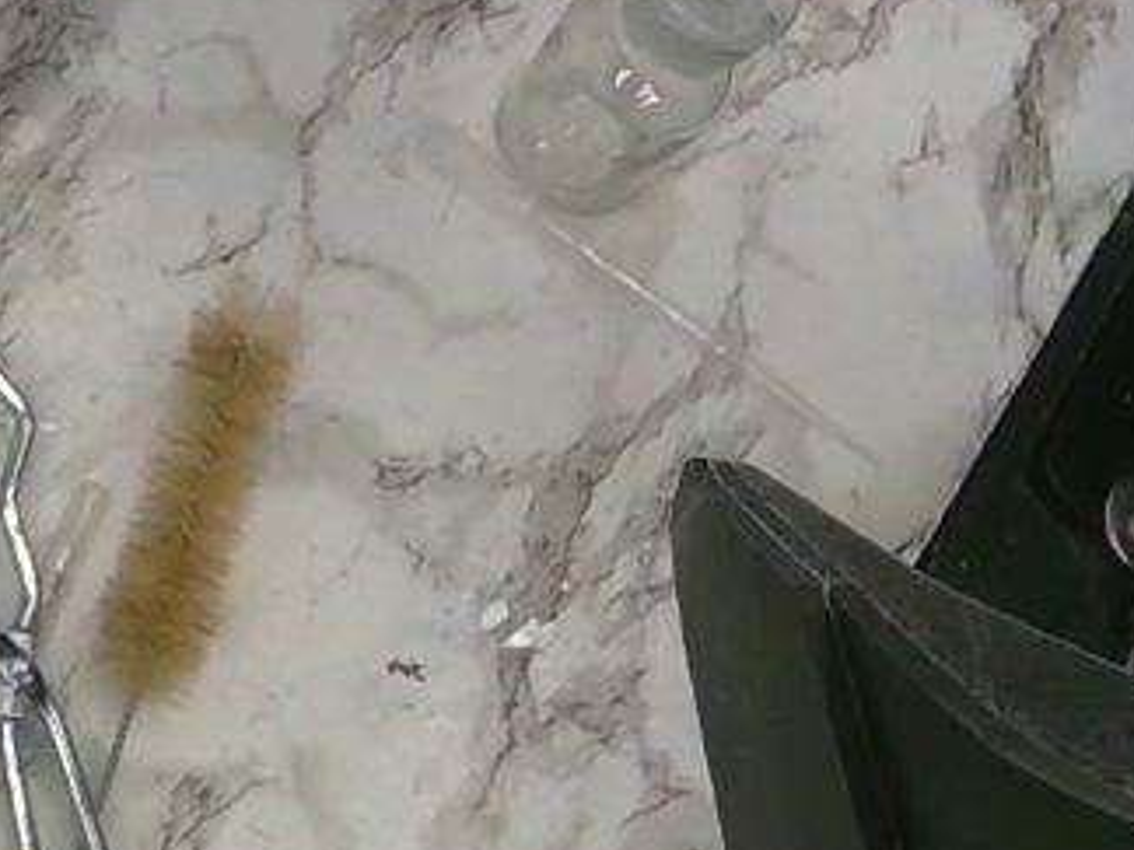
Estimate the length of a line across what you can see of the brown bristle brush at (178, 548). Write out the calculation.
True size: about 9.9 cm
Endpoints: (133, 697), (256, 300)
Size in the image = sqrt((256 - 133)^2 + (697 - 300)^2) = 416 px
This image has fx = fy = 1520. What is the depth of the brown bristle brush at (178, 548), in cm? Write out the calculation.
Distance = focal length * true size / size in the image = 1520 * 9.9 / 416 = 36.2 cm
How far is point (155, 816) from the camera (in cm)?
33.1
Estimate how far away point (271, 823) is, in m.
0.34
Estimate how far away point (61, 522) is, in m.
0.35
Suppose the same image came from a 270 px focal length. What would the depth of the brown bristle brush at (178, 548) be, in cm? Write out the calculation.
Distance = focal length * true size / size in the image = 270 * 9.9 / 416 = 6.4 cm
